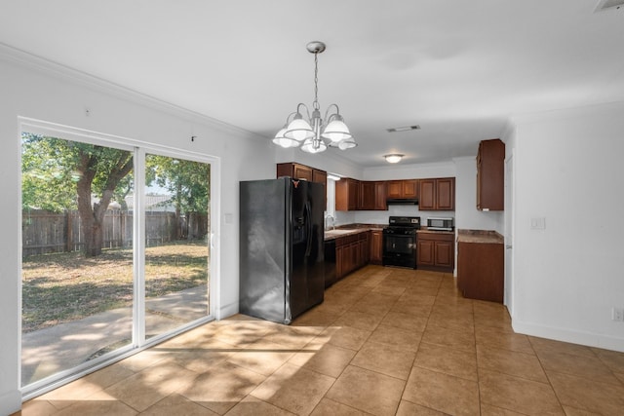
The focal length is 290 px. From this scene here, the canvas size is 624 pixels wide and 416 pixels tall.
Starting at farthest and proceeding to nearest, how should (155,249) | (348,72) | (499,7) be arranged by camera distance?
(155,249) > (348,72) > (499,7)

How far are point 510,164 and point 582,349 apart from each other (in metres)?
2.12

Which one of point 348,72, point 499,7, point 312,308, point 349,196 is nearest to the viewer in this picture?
point 499,7

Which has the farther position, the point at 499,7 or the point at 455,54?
the point at 455,54

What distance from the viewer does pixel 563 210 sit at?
3107mm

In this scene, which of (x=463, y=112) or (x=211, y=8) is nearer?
(x=211, y=8)

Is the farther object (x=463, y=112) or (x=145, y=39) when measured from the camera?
(x=463, y=112)

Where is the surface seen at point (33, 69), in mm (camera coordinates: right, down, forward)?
(-1984, -987, 2102)

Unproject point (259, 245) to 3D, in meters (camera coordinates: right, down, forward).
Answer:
(-0.67, 0.47, 3.76)

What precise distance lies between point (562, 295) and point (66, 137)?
194 inches

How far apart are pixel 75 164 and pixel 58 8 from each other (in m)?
1.38

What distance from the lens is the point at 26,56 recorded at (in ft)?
6.56

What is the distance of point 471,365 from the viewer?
2.59 metres

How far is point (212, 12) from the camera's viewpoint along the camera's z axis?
1569 mm

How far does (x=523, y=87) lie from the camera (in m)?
2.52

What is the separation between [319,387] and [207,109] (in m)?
2.85

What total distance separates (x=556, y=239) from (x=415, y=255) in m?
3.35

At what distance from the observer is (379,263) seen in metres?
6.89

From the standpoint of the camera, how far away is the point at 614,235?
2912 millimetres

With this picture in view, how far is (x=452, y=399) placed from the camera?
84.3 inches

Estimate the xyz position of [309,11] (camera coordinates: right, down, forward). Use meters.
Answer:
(-0.01, -1.03, 1.55)

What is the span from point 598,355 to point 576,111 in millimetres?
2394

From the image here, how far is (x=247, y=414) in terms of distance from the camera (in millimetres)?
1986
